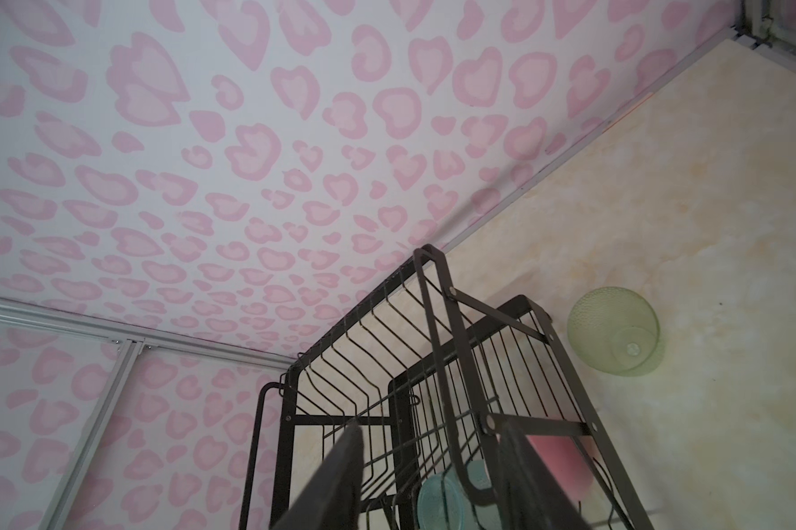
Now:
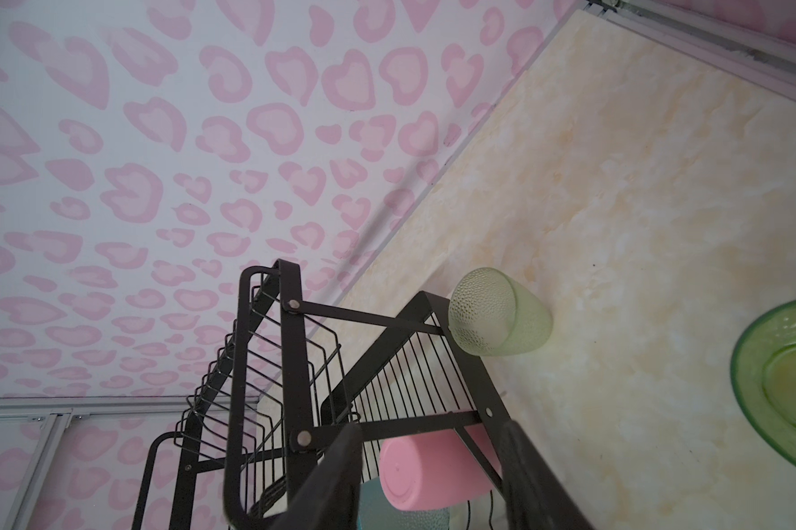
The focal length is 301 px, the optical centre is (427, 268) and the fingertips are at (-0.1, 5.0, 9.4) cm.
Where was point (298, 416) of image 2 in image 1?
[479, 400]
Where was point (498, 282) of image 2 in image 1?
[634, 304]
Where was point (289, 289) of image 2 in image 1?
[444, 276]
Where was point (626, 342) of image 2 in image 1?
[754, 387]
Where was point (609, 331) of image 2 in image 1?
[733, 373]
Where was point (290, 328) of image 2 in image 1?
[453, 314]
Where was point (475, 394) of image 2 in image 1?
[581, 406]
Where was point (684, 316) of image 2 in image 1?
out of view
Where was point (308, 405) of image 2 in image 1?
[481, 391]
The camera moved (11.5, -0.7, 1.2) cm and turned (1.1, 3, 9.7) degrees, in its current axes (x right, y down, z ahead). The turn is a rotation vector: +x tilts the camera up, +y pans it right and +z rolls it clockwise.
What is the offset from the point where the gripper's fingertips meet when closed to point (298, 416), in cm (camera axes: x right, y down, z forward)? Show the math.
Match in image 1: (479, 400)
Lens distortion: small
With the camera's turn undone = (479, 400) rotated by (-1.1, -3, -9.7) degrees = (485, 396)
Shift in x = 485 - 298 = 187 px
Pixels from centre = 485 - 427 = 58 px
Depth = (focal length × move right - pixels from centre × move ahead) / shift = (301 × 11.5 - 58 × 1.2) / 187 = (3461.5 - 69.6) / 187 = 3391.9 / 187 = 18.1 cm
Right of the camera ≈ -7.8 cm
Down from the camera ≈ 8.4 cm
Offset = (right, down, depth) - fingertips = (-7.8, 8.4, 18.1) - (-0.1, 5.0, 9.4) = (-7.7, 3.4, 8.7) cm
If I closed now, would that point be between the fingertips? no
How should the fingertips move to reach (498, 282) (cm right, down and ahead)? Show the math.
Match in image 1: (634, 304)
Lens distortion: small
With the camera's turn undone = (634, 304) rotated by (-1.1, -3, -9.7) degrees = (615, 276)
Shift in x = 615 - 498 = 117 px
Pixels from centre = 615 - 427 = 188 px
Depth = (focal length × move right - pixels from centre × move ahead) / shift = (301 × 11.5 - 188 × 1.2) / 117 = (3461.5 - 225.6) / 117 = 3235.9 / 117 = 27.7 cm
Right of the camera = (x - centre x) × depth / focal length = (498 - 427) × 27.7 / 301 = 6.5 cm
Down from the camera = (y - centre y) × depth / focal length = (282 - 268) × 27.7 / 301 = 1.3 cm
Offset = (right, down, depth) - fingertips = (6.5, 1.3, 27.7) - (-0.1, 5.0, 9.4) = (6.6, -3.7, 18.3) cm
If I closed now, would that point be between the fingertips? no
